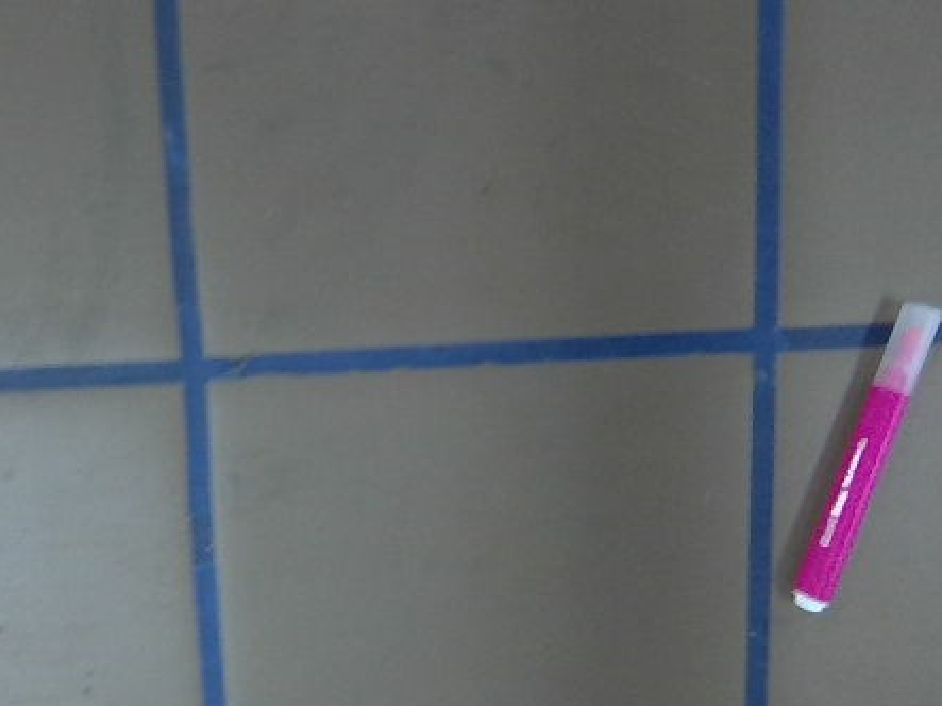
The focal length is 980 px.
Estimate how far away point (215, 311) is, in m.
0.412
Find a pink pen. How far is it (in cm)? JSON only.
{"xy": [915, 326], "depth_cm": 40.6}
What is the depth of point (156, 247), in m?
0.408
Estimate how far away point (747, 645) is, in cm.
43.5
